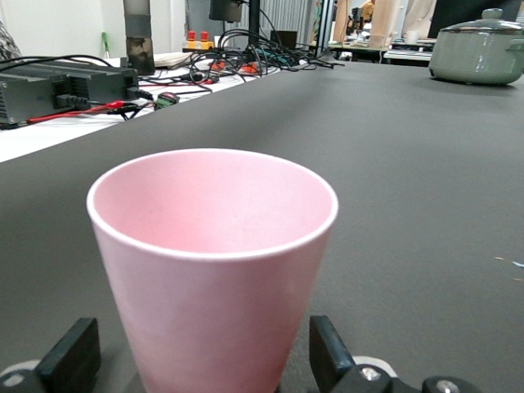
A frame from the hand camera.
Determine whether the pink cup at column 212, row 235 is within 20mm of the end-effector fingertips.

No

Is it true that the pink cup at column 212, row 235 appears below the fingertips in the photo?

No

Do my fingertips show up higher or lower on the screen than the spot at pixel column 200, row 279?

Lower

